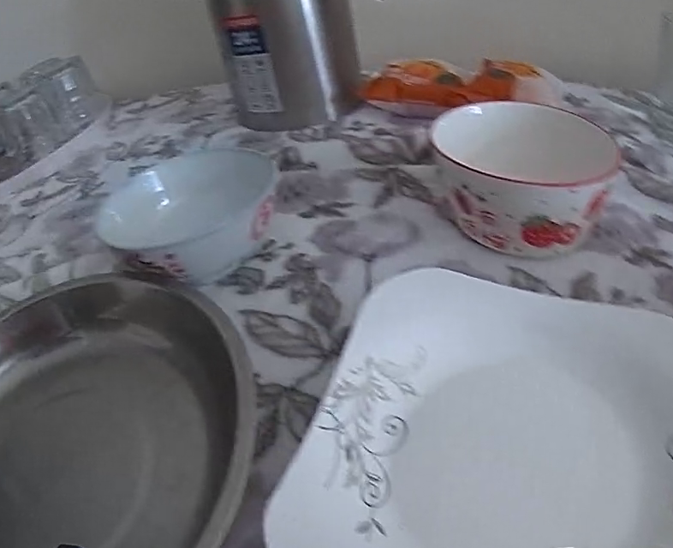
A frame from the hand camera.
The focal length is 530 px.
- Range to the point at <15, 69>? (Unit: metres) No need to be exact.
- ~0.67 m
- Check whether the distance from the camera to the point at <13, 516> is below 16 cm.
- no
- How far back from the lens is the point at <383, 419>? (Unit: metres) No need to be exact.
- ~0.21 m
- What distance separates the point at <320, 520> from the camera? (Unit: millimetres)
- ~170 mm
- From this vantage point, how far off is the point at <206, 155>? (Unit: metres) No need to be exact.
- ~0.34 m
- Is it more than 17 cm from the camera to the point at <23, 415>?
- yes
